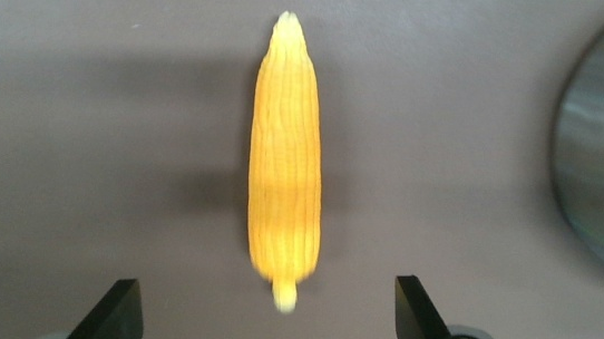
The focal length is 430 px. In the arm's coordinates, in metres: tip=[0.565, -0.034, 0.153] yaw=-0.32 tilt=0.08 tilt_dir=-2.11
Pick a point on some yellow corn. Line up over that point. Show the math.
Yellow corn: at (284, 172)
Going straight down, the gripper lands at: (282, 188)
Offset right in the image ~ 0.002 m
Offset up in the image ~ 0.010 m
Image right, in the arm's axes = (cos(yaw), sin(yaw)) = (cos(-0.32), sin(-0.32)) = (0.949, -0.315)
Image up, in the arm's axes = (-sin(yaw), cos(yaw)) = (0.315, 0.949)
Move = offset right * image right + offset up * image up = 0.002 * (0.949, -0.315) + 0.010 * (0.315, 0.949) = (0.005, 0.009) m
Target = tip + move = (0.565, -0.034) + (0.005, 0.009) = (0.570, -0.025) m
Length of the move = sqrt(0.005**2 + 0.009**2) = 0.010 m
Lined up before moving (within 0.02 m)? 0.010 < 0.02, so yes
